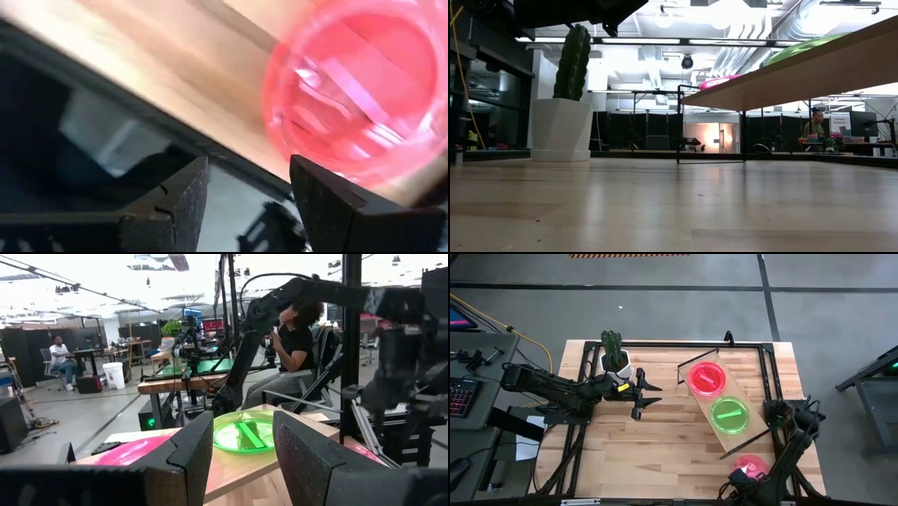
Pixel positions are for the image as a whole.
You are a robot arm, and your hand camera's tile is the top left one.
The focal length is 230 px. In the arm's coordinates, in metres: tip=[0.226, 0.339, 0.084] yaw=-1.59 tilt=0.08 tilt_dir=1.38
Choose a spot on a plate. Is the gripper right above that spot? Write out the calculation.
Plate: at (364, 91)
Going straight down, the gripper lands at: (249, 112)
Error right in the image ≈ 0.090 m
Error up in the image ≈ 0.021 m
Image right, in the arm's axes = (cos(yaw), sin(yaw)) = (cos(-1.59), sin(-1.59)) = (-0.019, -1.000)
Image up, in the arm's axes = (-sin(yaw), cos(yaw)) = (1.000, -0.019)
Move = error right × image right + error up × image up = 0.090 × (-0.019, -1.000) + 0.021 × (1.000, -0.019) = (0.019, -0.090) m
New position = tip + move = (0.226, 0.339) + (0.019, -0.090) = (0.245, 0.249) m
Length of the move = √(0.019² + (-0.090)²) = 0.092 m
Lined up (within 0.02 m)? 0.092 ≥ 0.02, so no
